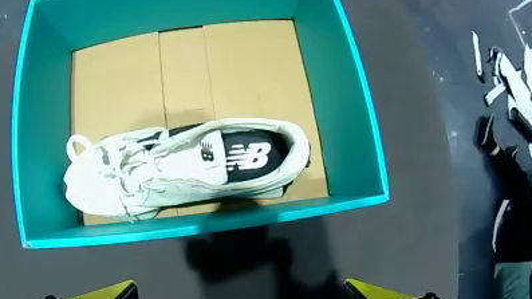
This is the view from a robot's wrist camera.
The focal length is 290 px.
(1) Would moving the white shoe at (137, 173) left or right bring it to the horizontal centre of the image?
Solution: Right.
(2) Is the white shoe less broad than 11 centimetres? Write 1 for yes and 0 for no.
Solution: 1
